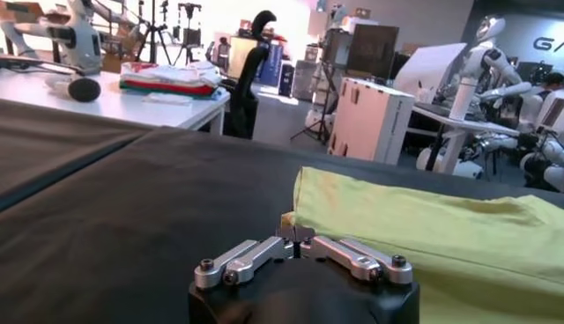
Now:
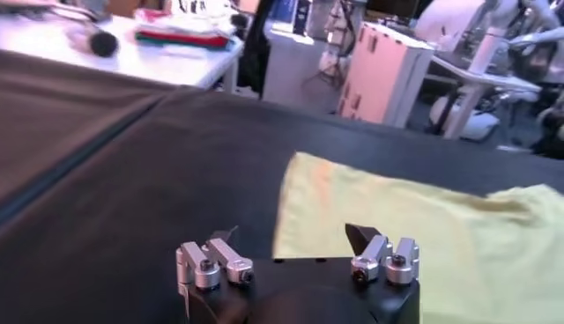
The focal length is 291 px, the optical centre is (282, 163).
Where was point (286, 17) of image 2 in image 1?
[272, 81]
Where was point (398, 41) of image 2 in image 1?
[380, 91]
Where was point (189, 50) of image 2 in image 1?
[173, 97]
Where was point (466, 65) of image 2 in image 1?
[446, 113]
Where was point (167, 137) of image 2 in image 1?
[139, 172]
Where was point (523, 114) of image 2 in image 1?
[503, 163]
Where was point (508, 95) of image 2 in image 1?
[488, 142]
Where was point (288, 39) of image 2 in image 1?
[274, 100]
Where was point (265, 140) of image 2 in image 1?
[251, 175]
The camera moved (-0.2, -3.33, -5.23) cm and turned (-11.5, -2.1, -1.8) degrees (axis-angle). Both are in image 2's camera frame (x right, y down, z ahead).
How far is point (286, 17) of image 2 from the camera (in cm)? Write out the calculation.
In image 1: (272, 81)
Lens distortion: small
Without the rotation = (272, 81) rotated by (11.5, 2.1, 1.8) degrees = (286, 13)
Disparity in y = 13 - 17 = -4 px, too small to triangulate
Depth ~ 646.4 cm
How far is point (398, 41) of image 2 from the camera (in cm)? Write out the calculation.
In image 1: (380, 91)
Lens distortion: small
Without the rotation = (380, 91) rotated by (11.5, 2.1, 1.8) degrees = (403, 27)
Disparity in y = 27 - 41 = -14 px
Pixels from centre = 27 - 163 = -136 px
Depth = (focal length * move down - pixels from centre * move ahead) / disparity = (291 * (-3.33) - (-136) * (-5.23)) / (-14) = (-969.03 - 711.28) / (-14) = -1680.31 / (-14) = 120.0 cm
